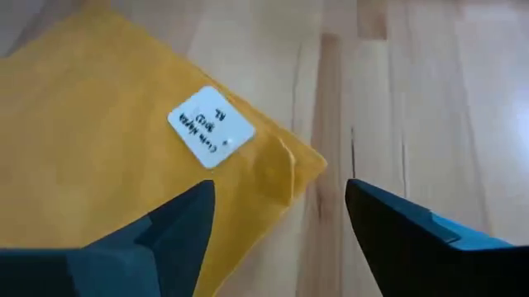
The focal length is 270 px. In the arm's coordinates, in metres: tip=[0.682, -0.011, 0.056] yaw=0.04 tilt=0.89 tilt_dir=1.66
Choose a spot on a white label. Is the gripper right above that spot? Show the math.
White label: at (210, 124)
Spot straight below the gripper: (288, 222)
Gap right in the picture ≈ -0.048 m
Gap up in the picture ≈ 0.062 m
Picture right, in the arm's axes = (cos(yaw), sin(yaw)) = (cos(0.04), sin(0.04)) = (0.999, 0.040)
Picture up, in the arm's axes = (-sin(yaw), cos(yaw)) = (-0.040, 0.999)
Move = gap right · picture right + gap up · picture up = -0.048 · (0.999, 0.040) + 0.062 · (-0.040, 0.999) = (-0.050, 0.060) m
Target = tip + move = (0.682, -0.011) + (-0.050, 0.060) = (0.632, 0.049) m
Length of the move = √((-0.050)² + 0.060²) = 0.078 m
Lined up (within 0.02 m)? 0.078 ≥ 0.02, so no
